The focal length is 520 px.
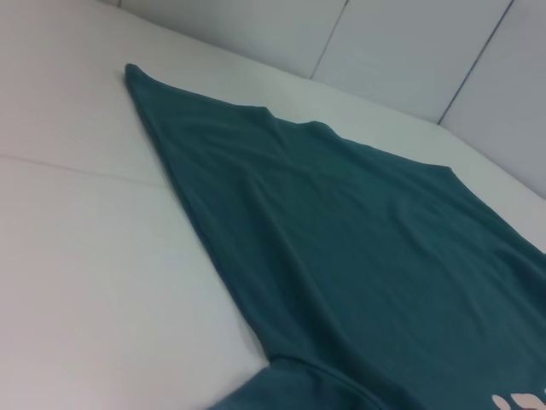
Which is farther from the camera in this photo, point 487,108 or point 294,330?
point 487,108

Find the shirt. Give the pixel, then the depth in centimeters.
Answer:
[357, 256], 43.3 centimeters

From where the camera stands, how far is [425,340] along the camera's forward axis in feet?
1.185

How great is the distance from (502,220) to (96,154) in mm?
550

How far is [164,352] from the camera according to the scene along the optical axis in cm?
25.5

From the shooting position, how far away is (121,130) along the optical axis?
18.14 inches

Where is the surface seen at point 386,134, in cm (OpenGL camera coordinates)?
(20.8, 13.0, -91.4)

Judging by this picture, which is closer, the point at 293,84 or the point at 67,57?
the point at 67,57

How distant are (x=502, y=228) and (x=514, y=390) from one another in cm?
35.8

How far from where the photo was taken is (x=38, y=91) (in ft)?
1.504

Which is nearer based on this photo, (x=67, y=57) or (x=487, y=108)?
(x=67, y=57)

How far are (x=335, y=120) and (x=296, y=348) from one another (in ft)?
1.979

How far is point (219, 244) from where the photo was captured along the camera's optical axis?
0.357 metres

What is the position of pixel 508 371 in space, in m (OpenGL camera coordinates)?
(0.173, -0.117, -0.376)

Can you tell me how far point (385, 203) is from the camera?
22.72 inches

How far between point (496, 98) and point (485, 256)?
0.682m

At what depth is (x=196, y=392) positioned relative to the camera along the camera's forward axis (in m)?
0.242

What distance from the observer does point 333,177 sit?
58.1cm
